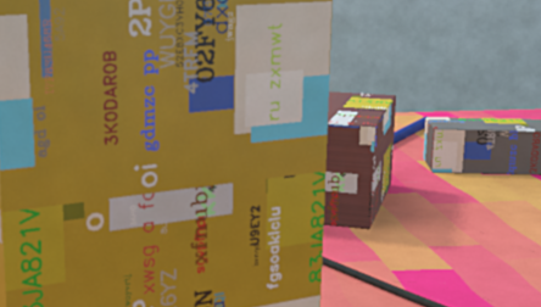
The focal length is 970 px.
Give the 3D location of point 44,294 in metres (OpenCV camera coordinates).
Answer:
(-0.058, 0.036, 0.243)

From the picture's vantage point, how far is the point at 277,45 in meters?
0.263

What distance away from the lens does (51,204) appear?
23.9 centimetres

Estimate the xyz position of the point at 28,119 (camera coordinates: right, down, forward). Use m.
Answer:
(-0.059, -0.008, 0.231)

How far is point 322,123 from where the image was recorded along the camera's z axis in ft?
0.904

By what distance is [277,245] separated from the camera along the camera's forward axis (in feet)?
0.908

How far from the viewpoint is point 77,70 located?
0.235m

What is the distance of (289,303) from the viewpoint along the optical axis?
0.930ft

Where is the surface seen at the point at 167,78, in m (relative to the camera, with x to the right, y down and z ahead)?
(-0.026, -0.019, 0.248)

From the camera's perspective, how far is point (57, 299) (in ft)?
0.806

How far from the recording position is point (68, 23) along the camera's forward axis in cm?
23.2

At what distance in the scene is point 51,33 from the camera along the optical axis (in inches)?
9.05
